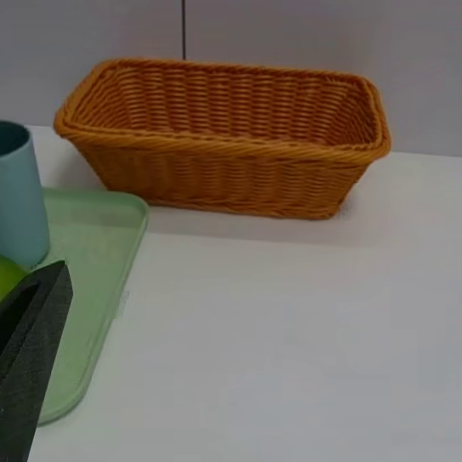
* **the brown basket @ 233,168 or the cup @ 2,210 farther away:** The brown basket
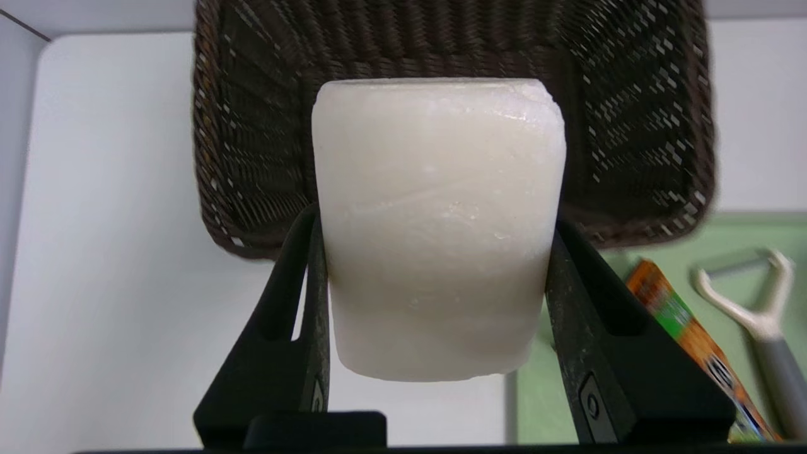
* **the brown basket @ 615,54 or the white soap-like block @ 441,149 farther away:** The brown basket
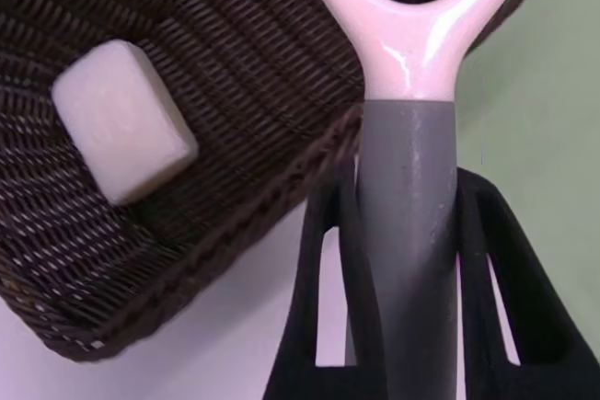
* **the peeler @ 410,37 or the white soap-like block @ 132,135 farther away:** The white soap-like block
